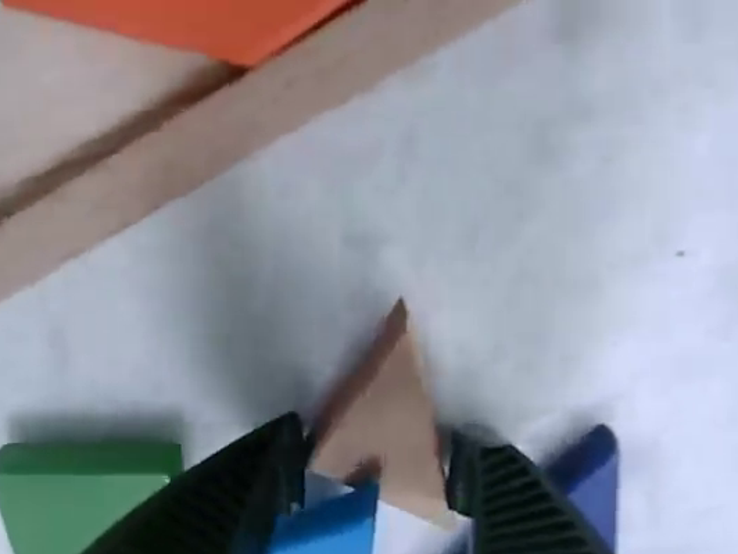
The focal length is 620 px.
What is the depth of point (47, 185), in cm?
9.4
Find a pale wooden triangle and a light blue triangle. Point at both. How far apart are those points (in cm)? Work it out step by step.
Pale wooden triangle: pixel (394, 403), depth ≈ 10.7 cm
Light blue triangle: pixel (325, 549), depth ≈ 11.2 cm
Gap across the image ≈ 2.9 cm
Depth gap = 11.2 - 10.7 = 0.5 cm
Straight-line distance = √(gap across the image² + depth gap²) = √(2.9² + 0.5²) = 2.9 cm
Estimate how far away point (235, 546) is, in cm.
9.0
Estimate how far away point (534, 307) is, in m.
0.11
